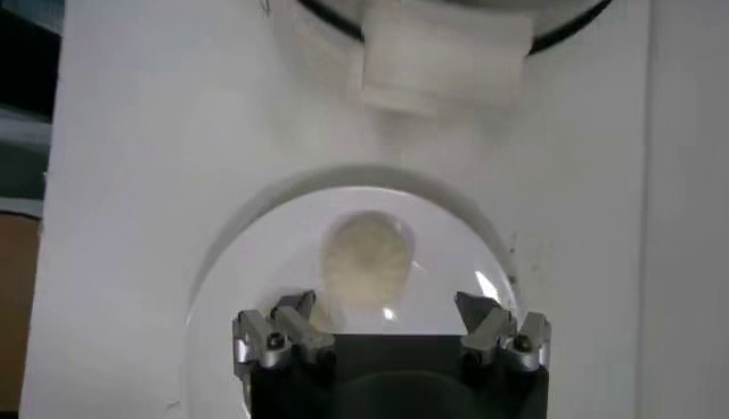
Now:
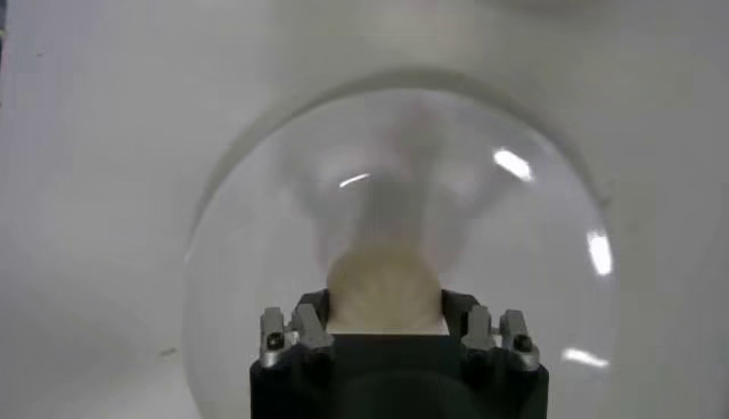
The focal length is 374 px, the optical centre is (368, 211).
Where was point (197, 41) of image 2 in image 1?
[185, 161]
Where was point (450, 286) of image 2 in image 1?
[397, 329]
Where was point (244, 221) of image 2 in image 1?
[228, 294]
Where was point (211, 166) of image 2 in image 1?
[200, 253]
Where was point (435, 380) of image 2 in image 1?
on the gripper
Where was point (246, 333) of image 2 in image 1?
[236, 384]
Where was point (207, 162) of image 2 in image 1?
[197, 250]
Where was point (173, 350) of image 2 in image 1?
[177, 404]
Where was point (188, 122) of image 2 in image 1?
[181, 221]
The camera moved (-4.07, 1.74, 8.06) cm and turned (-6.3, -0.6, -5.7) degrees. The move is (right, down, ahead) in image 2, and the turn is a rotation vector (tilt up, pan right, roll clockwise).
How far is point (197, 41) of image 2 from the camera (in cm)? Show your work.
Same point in image 1: (185, 161)
Lens distortion: small
Corrected for the turn = (185, 161) rotated by (6.3, 0.6, 5.7) degrees = (194, 100)
Disparity in y = 100 - 41 = 59 px
Pixels from centre = 100 - 211 = -111 px
Depth = (focal length × move down - pixels from centre × move ahead) / disparity = (374 × 1.74 - (-111) × 8.06) / 59 = (650.76 - (-894.66)) / 59 = 1545.42 / 59 = 26.2 cm
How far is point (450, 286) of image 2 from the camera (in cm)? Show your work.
Same point in image 1: (397, 329)
Lens distortion: small
Corrected for the turn = (397, 329) rotated by (6.3, 0.6, 5.7) degrees = (391, 288)
Disparity in x = 391 - 450 = -59 px
Pixels from centre = 391 - 368 = 23 px
Depth = (focal length × move right - pixels from centre × move ahead) / disparity = (374 × (-4.07) - 23 × 8.06) / (-59) = (-1522.18 - 185.38) / (-59) = -1707.56 / (-59) = 28.9 cm
